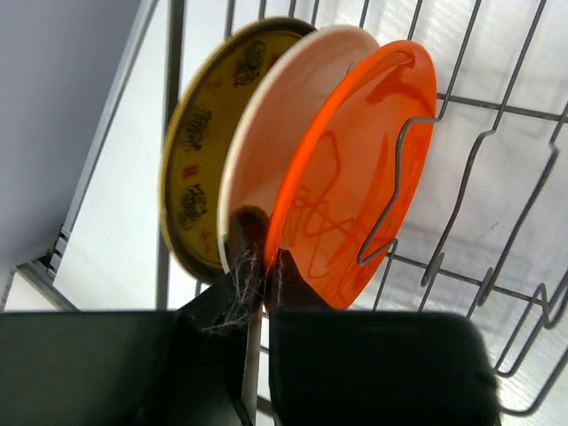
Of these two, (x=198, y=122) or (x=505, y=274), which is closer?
(x=198, y=122)

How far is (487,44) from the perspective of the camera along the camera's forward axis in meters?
0.21

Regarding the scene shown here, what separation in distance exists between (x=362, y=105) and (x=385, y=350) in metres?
0.15

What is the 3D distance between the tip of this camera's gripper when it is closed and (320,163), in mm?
51

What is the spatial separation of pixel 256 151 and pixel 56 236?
404 millimetres

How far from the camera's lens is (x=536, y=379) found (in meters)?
0.26

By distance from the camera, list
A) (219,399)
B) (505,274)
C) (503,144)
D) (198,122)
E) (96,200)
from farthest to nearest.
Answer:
1. (96,200)
2. (505,274)
3. (503,144)
4. (198,122)
5. (219,399)

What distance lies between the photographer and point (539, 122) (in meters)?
0.21

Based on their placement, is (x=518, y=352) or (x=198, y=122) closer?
(x=198, y=122)

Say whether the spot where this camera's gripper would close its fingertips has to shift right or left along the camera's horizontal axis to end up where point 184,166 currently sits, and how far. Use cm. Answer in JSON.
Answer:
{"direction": "left", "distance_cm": 4.0}

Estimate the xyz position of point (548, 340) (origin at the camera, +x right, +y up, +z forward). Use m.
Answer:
(0.189, -0.089, 0.247)

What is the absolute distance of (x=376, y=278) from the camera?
0.28 m

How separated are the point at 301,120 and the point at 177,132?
0.06 metres

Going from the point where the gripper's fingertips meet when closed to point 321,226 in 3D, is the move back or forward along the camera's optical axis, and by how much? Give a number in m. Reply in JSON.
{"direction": "forward", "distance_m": 0.038}

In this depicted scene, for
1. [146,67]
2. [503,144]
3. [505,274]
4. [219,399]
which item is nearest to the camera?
[219,399]

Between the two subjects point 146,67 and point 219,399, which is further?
point 146,67

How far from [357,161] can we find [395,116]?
0.108 ft

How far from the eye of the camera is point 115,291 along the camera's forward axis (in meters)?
0.40

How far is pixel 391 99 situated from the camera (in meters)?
0.18

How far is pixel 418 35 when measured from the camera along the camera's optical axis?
0.22 metres

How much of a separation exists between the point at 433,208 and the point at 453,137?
5.0 cm

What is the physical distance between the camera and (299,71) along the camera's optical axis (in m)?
0.14

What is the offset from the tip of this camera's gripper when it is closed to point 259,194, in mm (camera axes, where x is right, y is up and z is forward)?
(-5, 26, 6)

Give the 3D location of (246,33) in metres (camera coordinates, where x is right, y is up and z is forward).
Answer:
(-0.017, 0.080, 0.152)

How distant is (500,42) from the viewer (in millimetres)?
207

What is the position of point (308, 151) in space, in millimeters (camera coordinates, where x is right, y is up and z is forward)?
(8, 22, 118)

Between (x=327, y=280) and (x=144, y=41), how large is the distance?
250 mm
